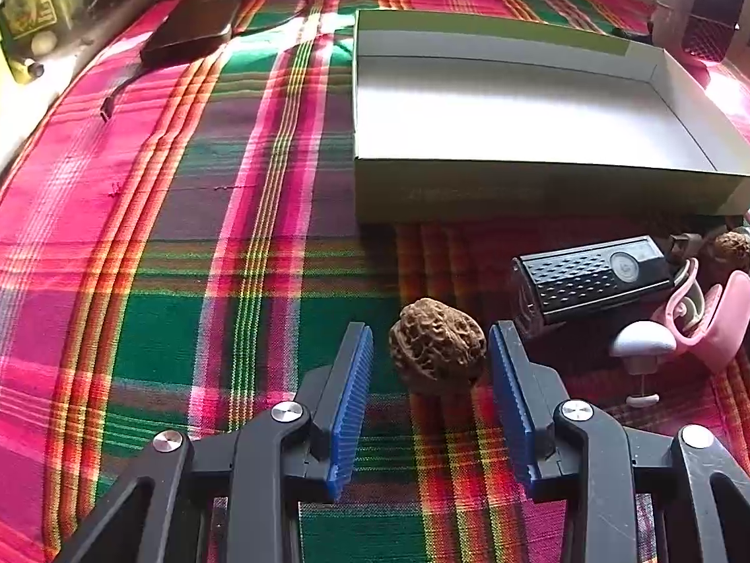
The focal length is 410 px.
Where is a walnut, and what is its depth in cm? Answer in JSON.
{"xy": [438, 345], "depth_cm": 11.6}
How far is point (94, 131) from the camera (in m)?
0.19
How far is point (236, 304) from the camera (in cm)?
13.8
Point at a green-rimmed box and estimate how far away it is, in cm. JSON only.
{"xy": [478, 115], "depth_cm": 22.3}
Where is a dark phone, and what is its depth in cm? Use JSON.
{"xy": [196, 29], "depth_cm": 25.1}
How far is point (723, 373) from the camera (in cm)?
13.8
